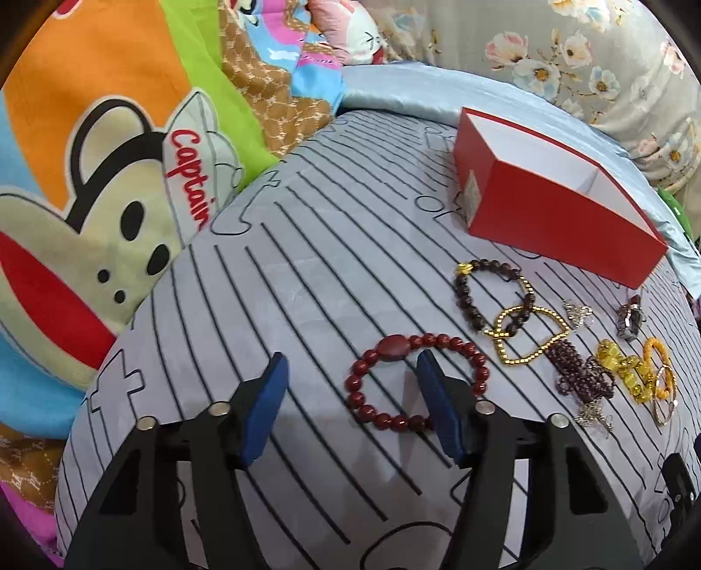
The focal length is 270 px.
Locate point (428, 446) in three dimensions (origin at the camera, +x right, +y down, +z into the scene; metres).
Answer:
(0.035, 0.072, 0.102)

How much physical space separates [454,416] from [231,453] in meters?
0.067

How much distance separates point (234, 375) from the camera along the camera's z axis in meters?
0.117

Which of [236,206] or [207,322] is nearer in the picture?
[207,322]

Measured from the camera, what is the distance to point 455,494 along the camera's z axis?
0.280 feet

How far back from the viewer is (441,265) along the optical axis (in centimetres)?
17.0

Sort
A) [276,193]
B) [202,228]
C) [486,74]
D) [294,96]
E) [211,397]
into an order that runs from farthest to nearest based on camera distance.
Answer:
[486,74] > [294,96] > [276,193] > [202,228] > [211,397]

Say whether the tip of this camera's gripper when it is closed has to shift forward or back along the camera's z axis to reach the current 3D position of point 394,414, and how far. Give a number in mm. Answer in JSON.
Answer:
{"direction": "back", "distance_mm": 18}

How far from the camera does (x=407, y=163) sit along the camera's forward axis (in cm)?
26.2

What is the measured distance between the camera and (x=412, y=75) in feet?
1.981

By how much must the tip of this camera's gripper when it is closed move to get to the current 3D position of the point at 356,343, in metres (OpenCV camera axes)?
(0.003, -0.005, 0.003)

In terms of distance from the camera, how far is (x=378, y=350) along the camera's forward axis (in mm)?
129

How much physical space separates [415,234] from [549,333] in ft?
0.386

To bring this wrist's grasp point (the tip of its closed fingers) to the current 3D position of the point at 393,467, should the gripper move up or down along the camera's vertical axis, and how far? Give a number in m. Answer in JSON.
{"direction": "down", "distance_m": 0.044}

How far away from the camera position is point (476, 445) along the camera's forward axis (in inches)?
2.44

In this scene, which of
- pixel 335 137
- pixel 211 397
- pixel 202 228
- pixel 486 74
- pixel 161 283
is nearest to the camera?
pixel 211 397

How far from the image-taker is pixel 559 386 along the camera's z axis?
0.379ft

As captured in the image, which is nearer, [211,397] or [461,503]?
[461,503]

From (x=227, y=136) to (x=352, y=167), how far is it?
0.123 meters

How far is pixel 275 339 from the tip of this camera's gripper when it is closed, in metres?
0.038

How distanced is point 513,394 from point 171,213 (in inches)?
9.66

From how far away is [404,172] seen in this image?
9.74 inches

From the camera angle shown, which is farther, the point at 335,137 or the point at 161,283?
the point at 335,137

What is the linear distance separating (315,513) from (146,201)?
198 millimetres

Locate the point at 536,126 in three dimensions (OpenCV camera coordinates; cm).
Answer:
(40.9, -34.8, 41.1)

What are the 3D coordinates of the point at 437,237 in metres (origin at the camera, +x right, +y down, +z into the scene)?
(0.063, -0.034, 0.186)
